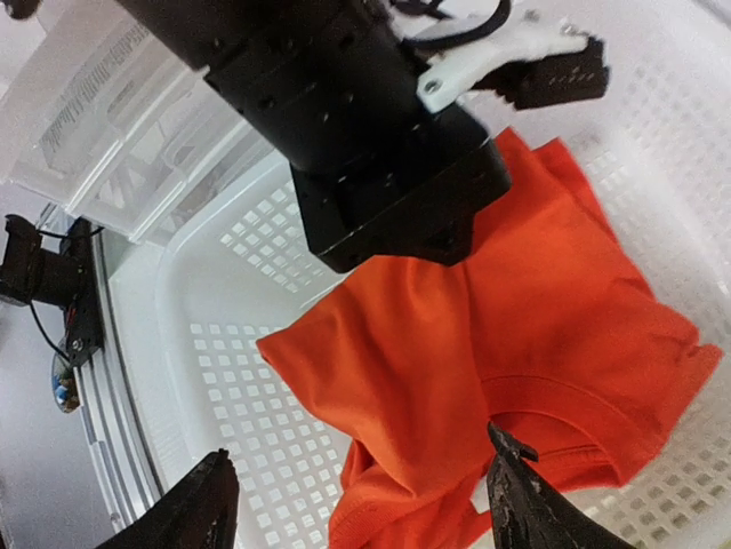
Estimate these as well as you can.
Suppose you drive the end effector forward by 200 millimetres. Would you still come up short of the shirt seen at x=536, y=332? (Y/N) N
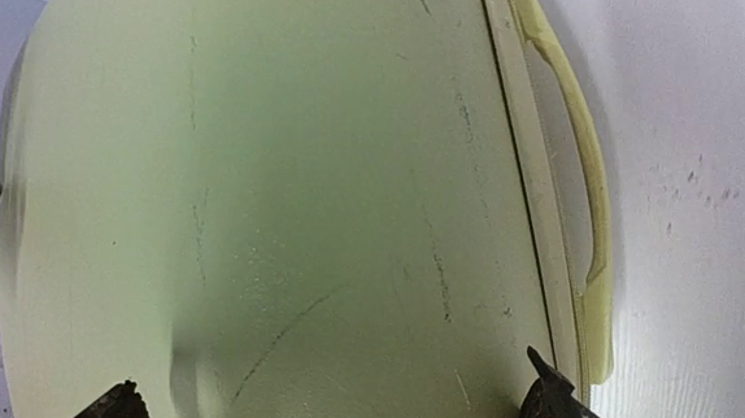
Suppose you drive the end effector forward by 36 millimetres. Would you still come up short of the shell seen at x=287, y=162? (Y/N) N
